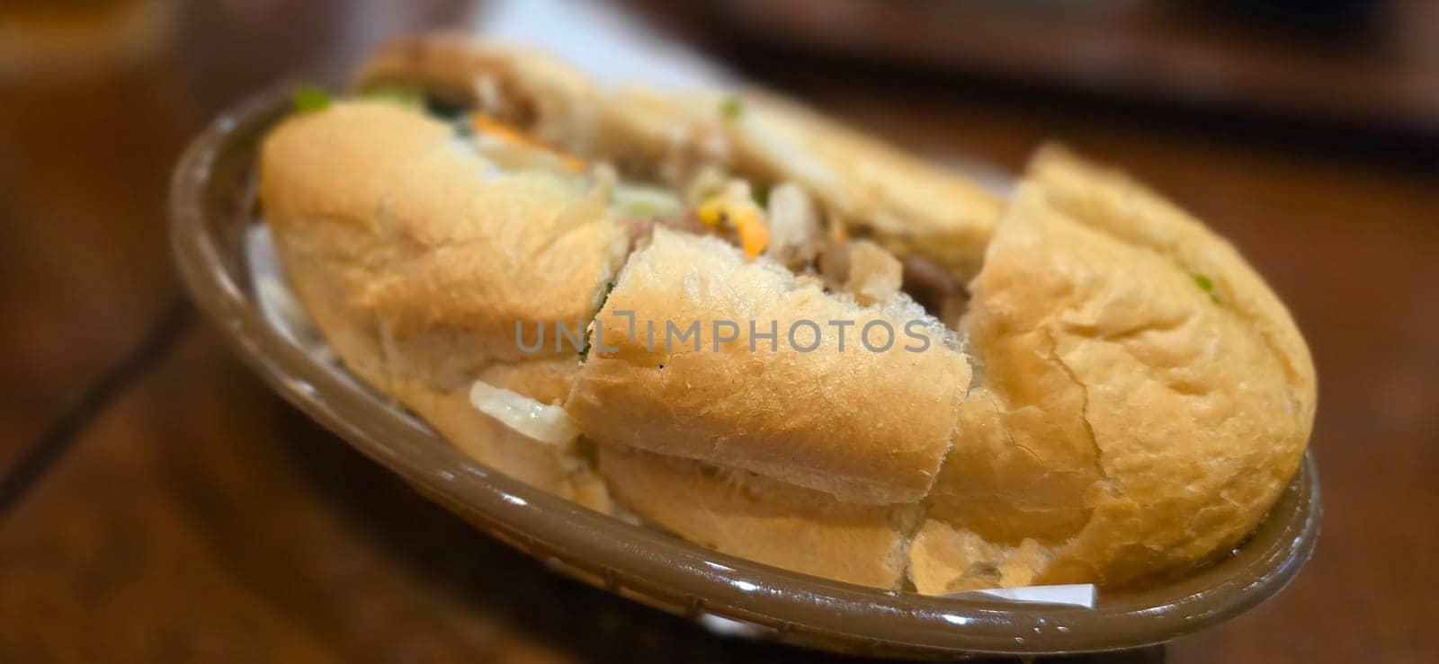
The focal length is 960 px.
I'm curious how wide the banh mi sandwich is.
About 7.8 cm
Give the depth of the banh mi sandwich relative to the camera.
About 16.1 cm
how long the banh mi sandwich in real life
About 19.0 cm
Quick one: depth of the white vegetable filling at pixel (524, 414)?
About 17.2 cm
